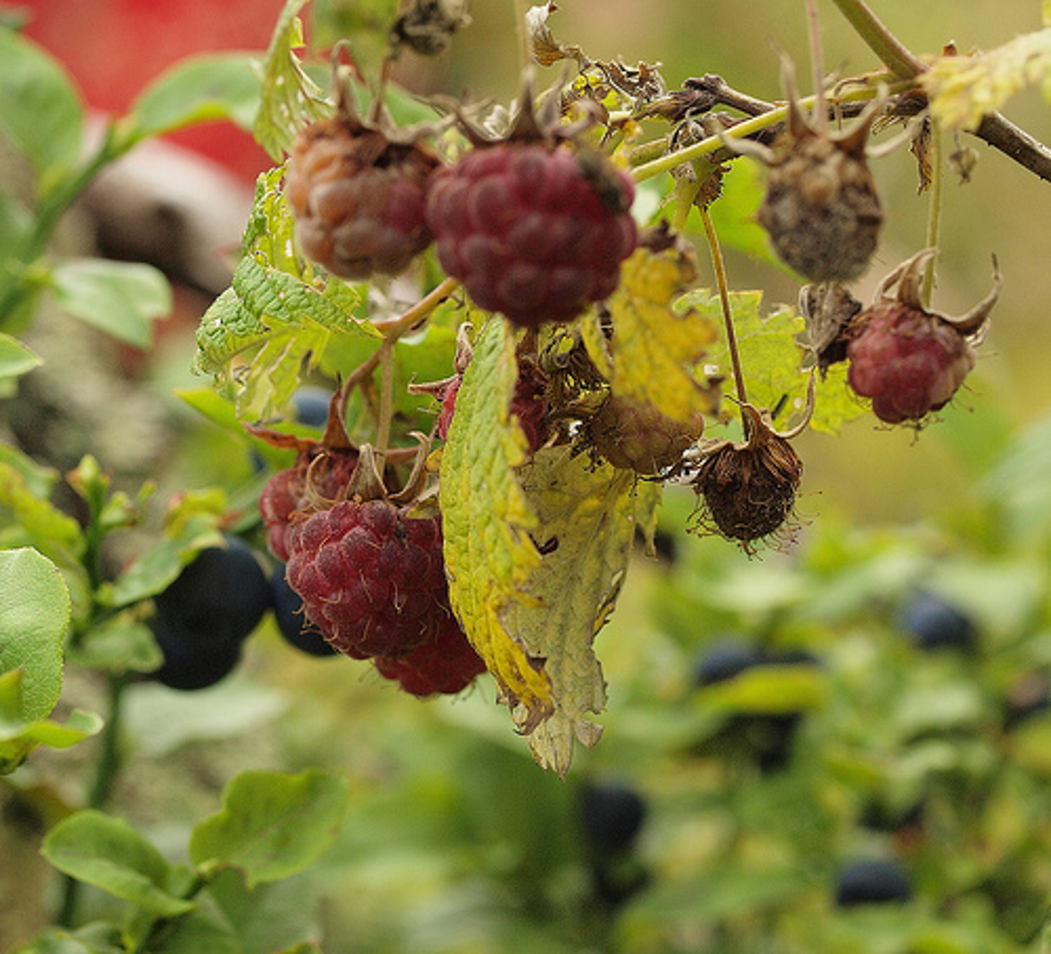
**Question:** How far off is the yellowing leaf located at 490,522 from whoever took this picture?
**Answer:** 5.3 inches

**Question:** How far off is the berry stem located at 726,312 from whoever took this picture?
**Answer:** 6.1 inches

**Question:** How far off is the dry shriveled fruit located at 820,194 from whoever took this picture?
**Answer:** 4.9 inches

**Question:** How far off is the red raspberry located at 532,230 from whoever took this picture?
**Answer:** 4.9 inches

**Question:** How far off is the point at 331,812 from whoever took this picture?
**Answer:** 6.9 inches

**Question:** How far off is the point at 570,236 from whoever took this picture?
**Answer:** 4.9 inches

